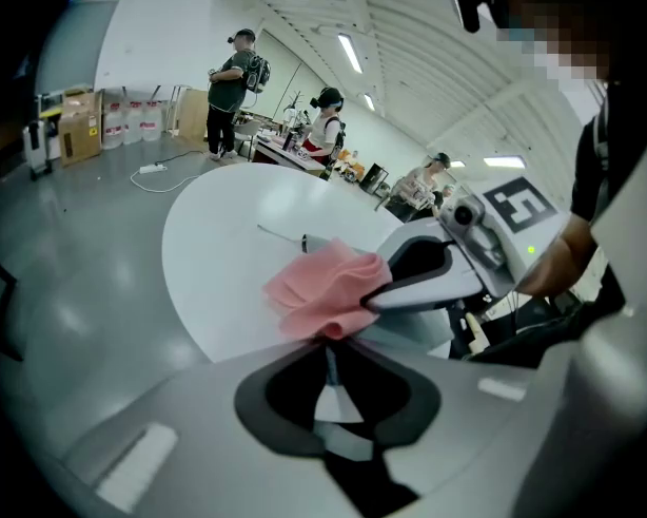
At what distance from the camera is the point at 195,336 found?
8.2 cm

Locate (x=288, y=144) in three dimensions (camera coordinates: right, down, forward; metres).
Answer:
(-0.323, -1.022, 1.216)

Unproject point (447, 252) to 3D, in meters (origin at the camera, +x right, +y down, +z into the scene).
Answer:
(0.123, -0.006, 0.132)

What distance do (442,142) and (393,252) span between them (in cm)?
556.3

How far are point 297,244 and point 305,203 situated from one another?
124 millimetres

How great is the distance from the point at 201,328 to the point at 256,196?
0.642 ft

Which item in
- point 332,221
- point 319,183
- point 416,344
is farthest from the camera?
point 319,183

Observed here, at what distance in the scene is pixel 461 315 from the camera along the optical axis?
848 mm

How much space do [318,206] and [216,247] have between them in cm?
21.6

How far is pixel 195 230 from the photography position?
0.132m

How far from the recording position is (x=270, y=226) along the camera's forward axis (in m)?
0.192

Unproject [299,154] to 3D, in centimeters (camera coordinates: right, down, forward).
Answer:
(-23.9, -102.0, 137.8)

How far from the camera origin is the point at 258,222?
7.37 inches

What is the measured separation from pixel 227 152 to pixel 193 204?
298.2 centimetres

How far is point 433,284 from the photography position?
12.1 centimetres

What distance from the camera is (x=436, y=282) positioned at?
121mm

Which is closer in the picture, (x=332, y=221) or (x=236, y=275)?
(x=236, y=275)

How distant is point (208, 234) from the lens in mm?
137

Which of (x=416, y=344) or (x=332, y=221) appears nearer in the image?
(x=416, y=344)

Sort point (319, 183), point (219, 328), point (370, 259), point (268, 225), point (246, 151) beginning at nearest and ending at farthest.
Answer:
point (219, 328) → point (370, 259) → point (268, 225) → point (319, 183) → point (246, 151)

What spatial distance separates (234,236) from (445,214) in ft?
0.749

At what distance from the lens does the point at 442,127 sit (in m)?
2.593

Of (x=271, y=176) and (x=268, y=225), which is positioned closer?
(x=268, y=225)
